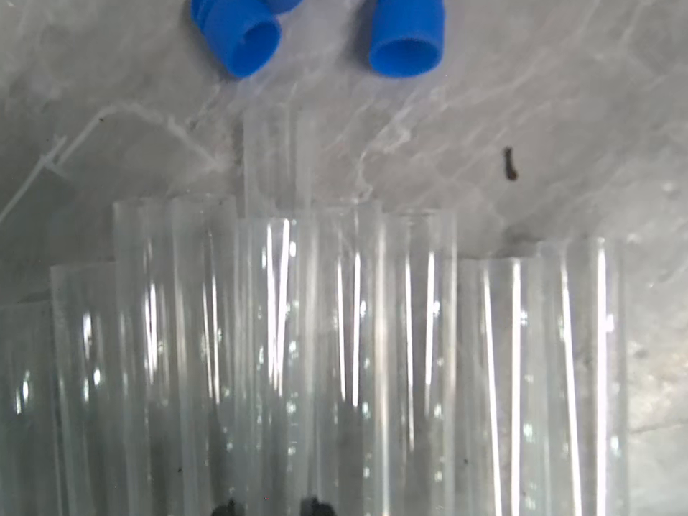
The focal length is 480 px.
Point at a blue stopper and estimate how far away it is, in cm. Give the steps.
Location: (240, 27)
Edge pixels: (207, 43), (260, 1)
Size in pixels = sqrt((260 - 207)^2 + (43 - 1)^2) = 68 px
Physical size ≈ 1.5 cm
Depth = focal length * physical size / size in pixels = 480 * 1.5 / 68 = 10.6 cm
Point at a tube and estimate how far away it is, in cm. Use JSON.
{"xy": [19, 353], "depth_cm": 13.3}
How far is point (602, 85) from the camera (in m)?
0.103
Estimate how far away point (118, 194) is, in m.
0.127
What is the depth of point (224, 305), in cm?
12.0
